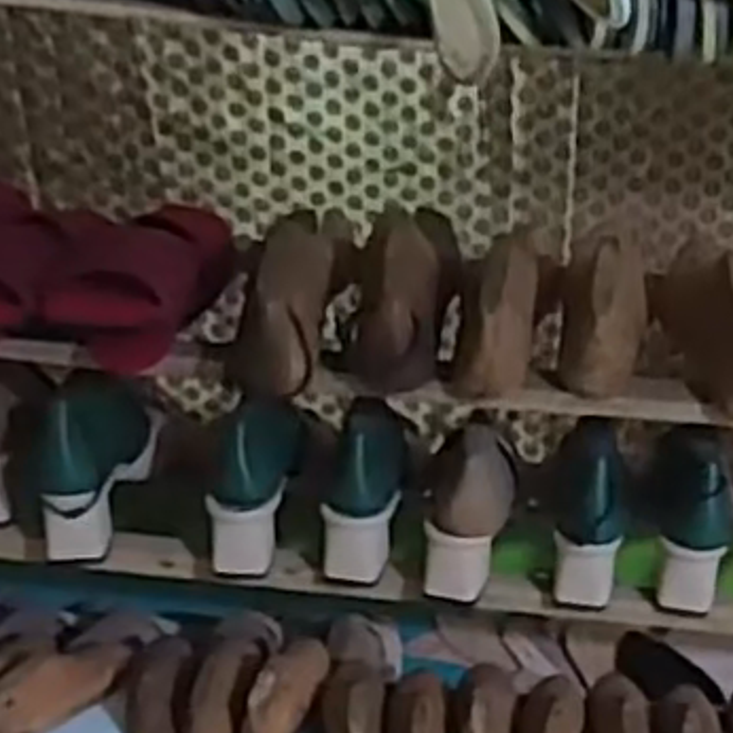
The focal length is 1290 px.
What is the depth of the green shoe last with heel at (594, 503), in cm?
105.2
